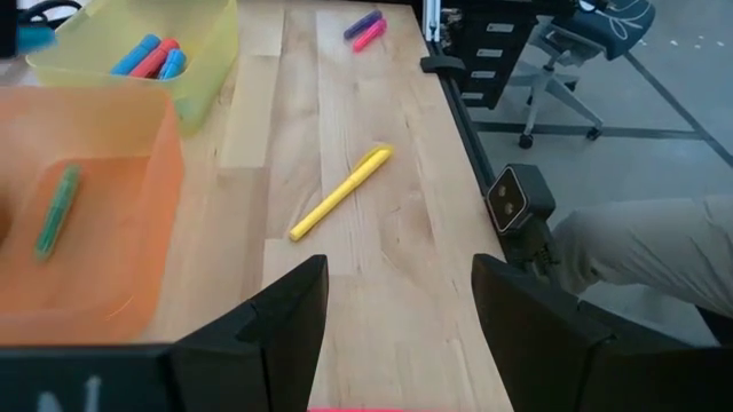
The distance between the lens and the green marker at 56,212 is 11.0 inches.
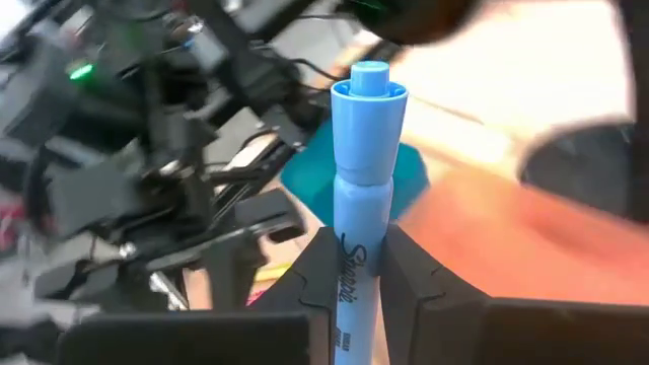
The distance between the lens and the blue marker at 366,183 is 3.3 inches.
